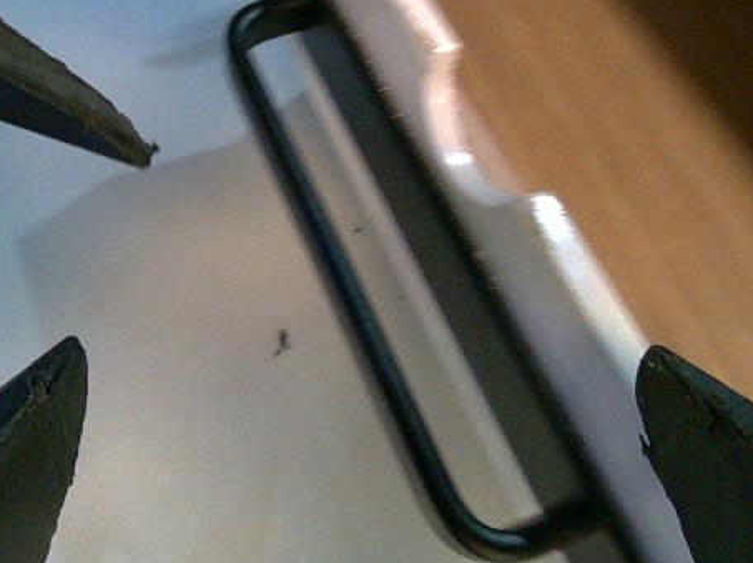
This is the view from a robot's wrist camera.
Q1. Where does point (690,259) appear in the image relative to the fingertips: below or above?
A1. above

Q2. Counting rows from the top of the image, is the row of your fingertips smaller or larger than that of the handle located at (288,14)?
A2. larger

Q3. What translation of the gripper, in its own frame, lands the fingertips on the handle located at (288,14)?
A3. 1.3 cm left, 2.1 cm up, 13.4 cm forward

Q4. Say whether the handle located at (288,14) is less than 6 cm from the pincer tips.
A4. no

